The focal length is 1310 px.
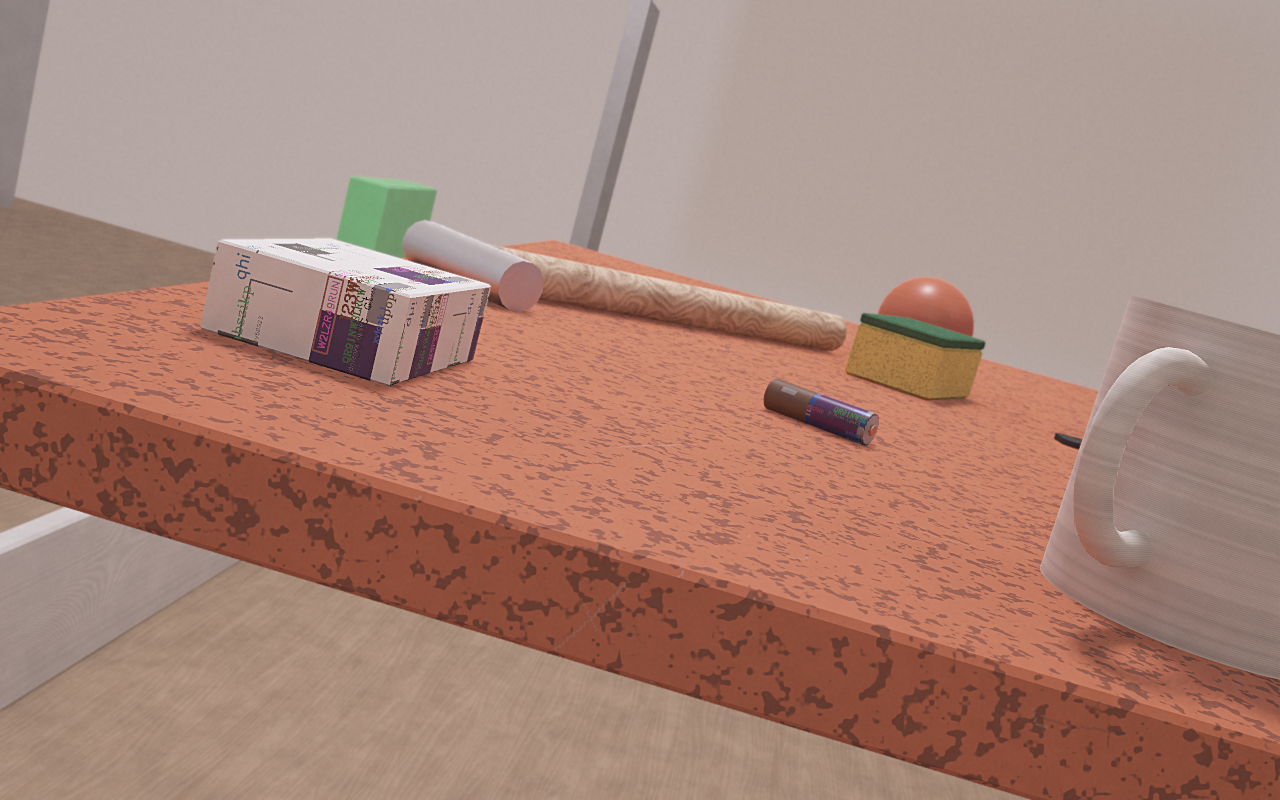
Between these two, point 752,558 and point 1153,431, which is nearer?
point 752,558

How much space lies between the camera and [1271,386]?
34.4cm

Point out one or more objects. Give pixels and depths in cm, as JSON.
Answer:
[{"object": "mug", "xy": [1180, 489], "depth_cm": 35.6}, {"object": "battery", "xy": [821, 411], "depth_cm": 55.4}]

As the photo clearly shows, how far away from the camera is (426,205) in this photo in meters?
2.77

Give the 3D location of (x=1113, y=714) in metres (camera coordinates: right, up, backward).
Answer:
(0.108, -0.072, -0.298)

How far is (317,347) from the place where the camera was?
1.371 ft

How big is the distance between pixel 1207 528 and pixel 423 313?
0.24 metres

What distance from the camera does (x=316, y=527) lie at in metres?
0.32

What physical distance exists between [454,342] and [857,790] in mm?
1595

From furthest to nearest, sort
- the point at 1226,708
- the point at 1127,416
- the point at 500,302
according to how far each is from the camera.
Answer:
the point at 500,302, the point at 1127,416, the point at 1226,708

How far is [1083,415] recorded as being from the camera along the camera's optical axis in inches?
36.70

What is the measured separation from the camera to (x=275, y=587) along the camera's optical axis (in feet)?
6.78

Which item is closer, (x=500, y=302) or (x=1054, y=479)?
(x=1054, y=479)

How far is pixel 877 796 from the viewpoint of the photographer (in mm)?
1899

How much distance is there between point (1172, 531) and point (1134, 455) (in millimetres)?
24

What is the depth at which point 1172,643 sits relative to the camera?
1.171 feet

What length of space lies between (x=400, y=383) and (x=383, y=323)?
0.075 ft

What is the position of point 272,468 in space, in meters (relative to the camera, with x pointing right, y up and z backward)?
(-0.088, -0.016, -0.314)
